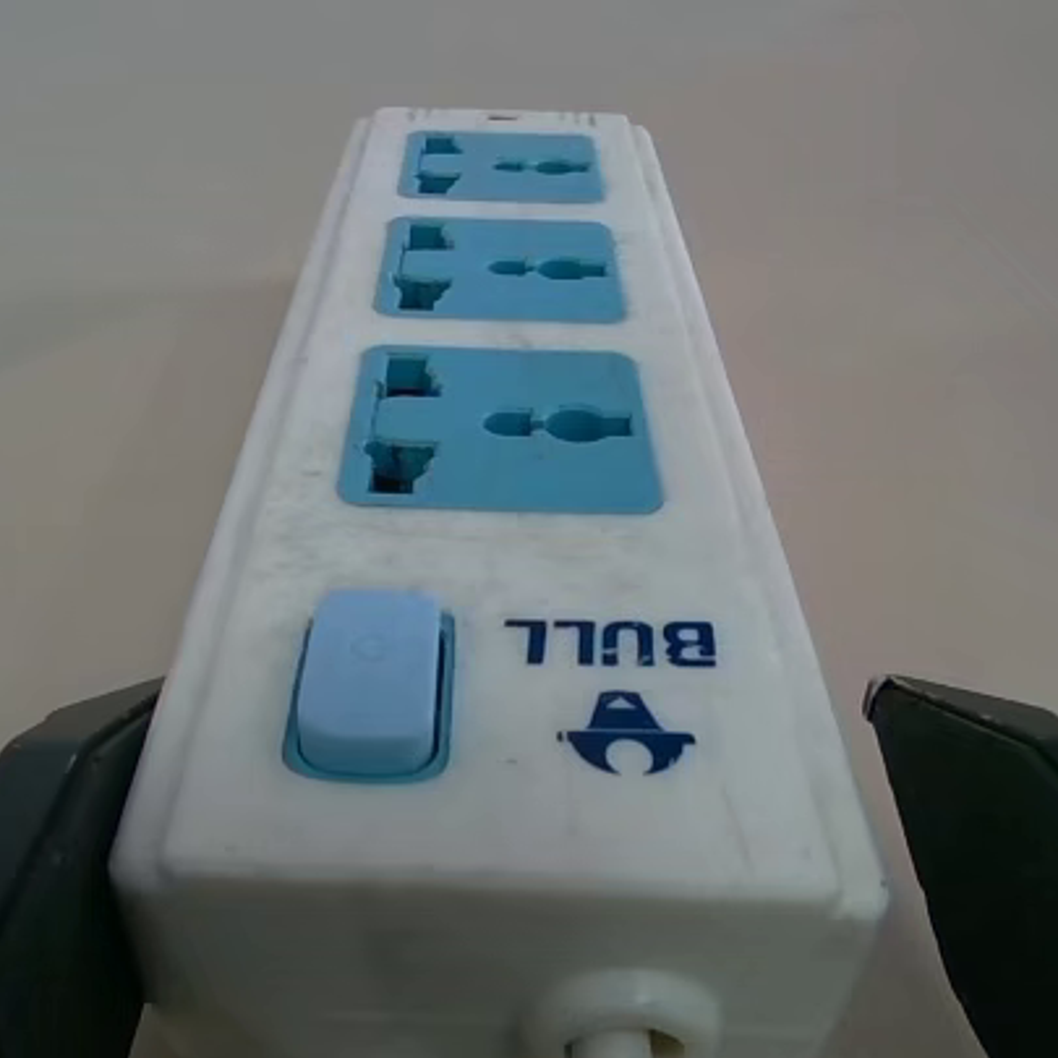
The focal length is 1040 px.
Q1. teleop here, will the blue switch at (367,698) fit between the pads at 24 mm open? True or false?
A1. True

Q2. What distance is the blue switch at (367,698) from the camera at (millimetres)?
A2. Approx. 76 mm

